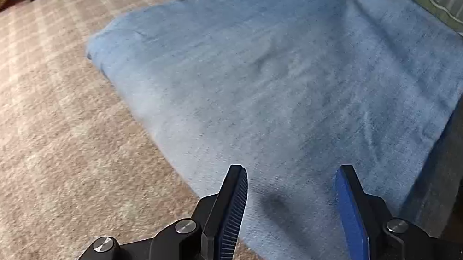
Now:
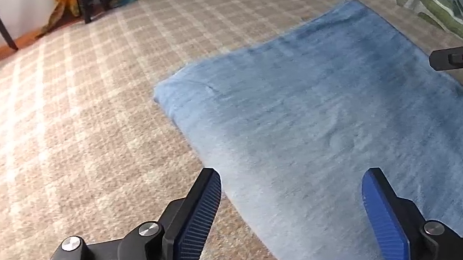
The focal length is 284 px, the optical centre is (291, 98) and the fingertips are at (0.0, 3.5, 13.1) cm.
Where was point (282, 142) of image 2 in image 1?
[208, 71]
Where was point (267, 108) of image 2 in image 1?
[195, 43]
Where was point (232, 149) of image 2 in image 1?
[156, 84]
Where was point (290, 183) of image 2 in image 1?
[215, 112]
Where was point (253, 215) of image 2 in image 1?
[177, 152]
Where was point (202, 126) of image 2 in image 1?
[127, 67]
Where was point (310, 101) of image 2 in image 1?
[241, 32]
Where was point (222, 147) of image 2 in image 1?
[145, 84]
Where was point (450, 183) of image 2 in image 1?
[404, 109]
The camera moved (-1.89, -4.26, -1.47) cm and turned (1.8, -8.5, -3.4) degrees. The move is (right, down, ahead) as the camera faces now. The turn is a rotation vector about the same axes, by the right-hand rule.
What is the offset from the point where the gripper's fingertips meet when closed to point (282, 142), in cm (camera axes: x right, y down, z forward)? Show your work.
Match in image 1: (208, 71)
Lens distortion: small
With the camera's turn undone = (208, 71) rotated by (-1.8, 8.5, 3.4) degrees = (254, 77)
Shift in y = 77 - 142 = -65 px
Pixels from centre = 77 - 98 = -21 px
Depth = (focal length * move down - pixels from centre * move ahead) / shift = (284 * (-4.26) - (-21) * (-1.47)) / (-65) = (-1209.84 - 30.87) / (-65) = -1240.71 / (-65) = 19.1 cm
Right of the camera = (x - centre x) * depth / focal length = (282 - 291) * 19.1 / 284 = -0.6 cm
Down from the camera = (y - centre y) * depth / focal length = (142 - 98) * 19.1 / 284 = 3.0 cm
From the fingertips = (right, down, depth) - fingertips = (-0.6, 3.0, 19.1) - (0.0, 3.5, 13.1) = (-0.6, -0.5, 6.0) cm
Between the fingers? no
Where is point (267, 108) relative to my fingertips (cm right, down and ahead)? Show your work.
Match in image 1: (195, 43)
Lens distortion: small
With the camera's turn undone = (195, 43) rotated by (-1.8, 8.5, 3.4) degrees = (243, 50)
Shift in y = 50 - 108 = -58 px
Pixels from centre = 50 - 98 = -48 px
Depth = (focal length * move down - pixels from centre * move ahead) / shift = (284 * (-4.26) - (-48) * (-1.47)) / (-58) = (-1209.84 - 70.56) / (-58) = -1280.4 / (-58) = 22.1 cm
Right of the camera = (x - centre x) * depth / focal length = (267 - 291) * 22.1 / 284 = -1.9 cm
Down from the camera = (y - centre y) * depth / focal length = (108 - 98) * 22.1 / 284 = 0.8 cm
From the fingertips = (right, down, depth) - fingertips = (-1.9, 0.8, 22.1) - (0.0, 3.5, 13.1) = (-1.9, -2.7, 9.0) cm
Between the fingers? no
